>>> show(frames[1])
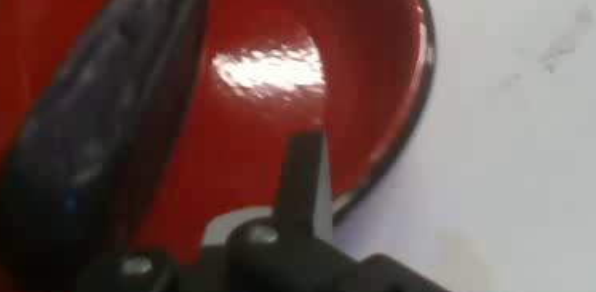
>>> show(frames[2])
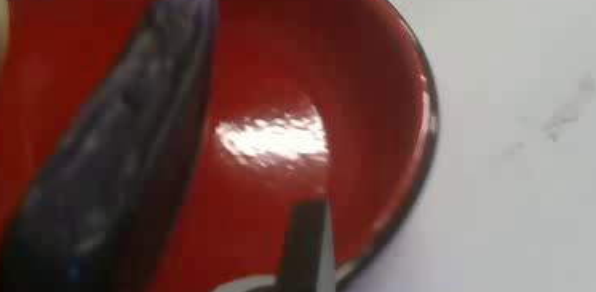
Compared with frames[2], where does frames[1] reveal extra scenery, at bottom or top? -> bottom
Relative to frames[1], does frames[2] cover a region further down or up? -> up
